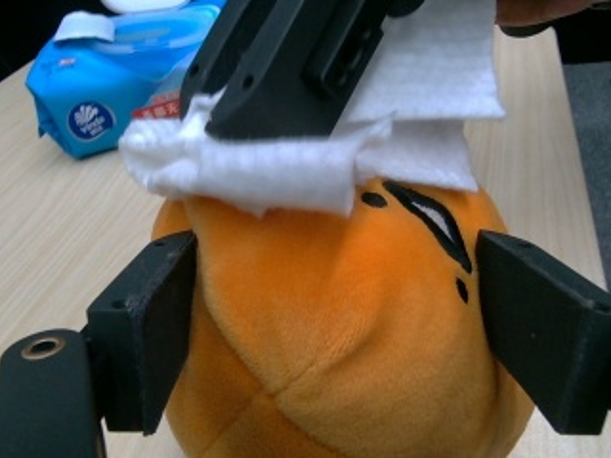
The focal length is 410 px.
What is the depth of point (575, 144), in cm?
24.8
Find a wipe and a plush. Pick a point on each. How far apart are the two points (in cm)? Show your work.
Wipe: pixel (426, 84), depth ~ 9.5 cm
Plush: pixel (342, 367), depth ~ 8.0 cm
Difference across the image ~ 6.4 cm
Depth difference = 9.5 - 8.0 = 1.5 cm
Distance = sqrt(difference across the image**2 + depth difference**2) = sqrt(6.4**2 + 1.5**2) = 6.6 cm
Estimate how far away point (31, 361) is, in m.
0.058
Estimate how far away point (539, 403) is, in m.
0.073
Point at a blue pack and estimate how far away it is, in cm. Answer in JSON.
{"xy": [104, 79], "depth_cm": 29.7}
